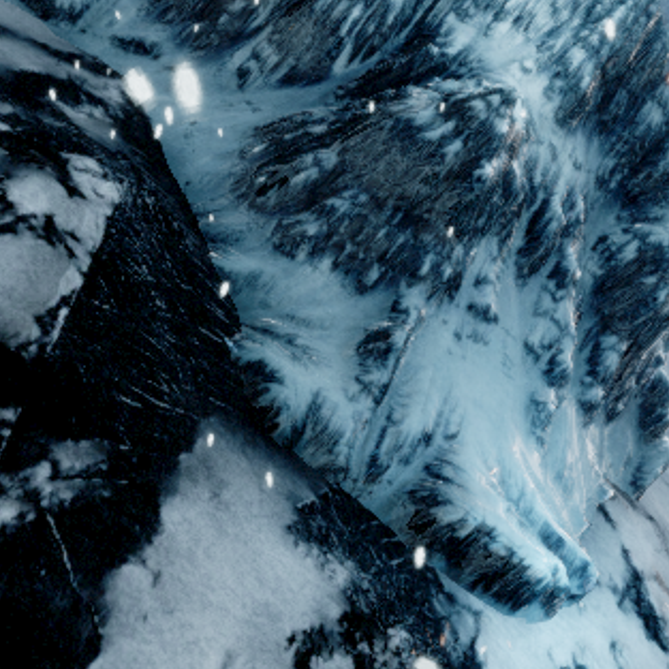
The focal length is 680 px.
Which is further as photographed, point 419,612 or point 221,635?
point 419,612

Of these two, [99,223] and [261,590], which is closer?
[261,590]

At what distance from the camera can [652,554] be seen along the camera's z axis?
10.8 metres

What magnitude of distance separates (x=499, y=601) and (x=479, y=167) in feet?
16.6

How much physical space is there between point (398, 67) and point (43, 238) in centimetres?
595

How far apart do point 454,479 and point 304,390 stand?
2.11 m

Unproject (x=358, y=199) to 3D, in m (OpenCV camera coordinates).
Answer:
(0.25, -1.57, 8.33)

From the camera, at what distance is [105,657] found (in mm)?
4270

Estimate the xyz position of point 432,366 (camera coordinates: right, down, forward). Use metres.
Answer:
(1.19, 0.43, 8.54)

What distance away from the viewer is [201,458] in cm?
579

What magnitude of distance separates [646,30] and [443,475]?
284 inches

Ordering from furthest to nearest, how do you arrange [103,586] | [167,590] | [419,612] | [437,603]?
[437,603] > [419,612] > [167,590] > [103,586]

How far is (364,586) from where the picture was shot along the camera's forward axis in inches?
233

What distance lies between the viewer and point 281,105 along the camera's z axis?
9.51m

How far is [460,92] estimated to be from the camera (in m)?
8.40

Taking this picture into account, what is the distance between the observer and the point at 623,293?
10.8 m

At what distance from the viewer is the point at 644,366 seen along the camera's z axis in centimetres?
1193

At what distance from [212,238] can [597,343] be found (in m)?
6.23

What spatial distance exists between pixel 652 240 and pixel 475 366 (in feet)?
12.8

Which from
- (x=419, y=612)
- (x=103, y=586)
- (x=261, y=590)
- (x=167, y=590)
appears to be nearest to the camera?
(x=103, y=586)

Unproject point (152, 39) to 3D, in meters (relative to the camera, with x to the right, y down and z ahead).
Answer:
(-2.53, -4.01, 9.65)

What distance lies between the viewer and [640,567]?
10.2 metres

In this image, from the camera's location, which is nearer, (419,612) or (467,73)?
(419,612)
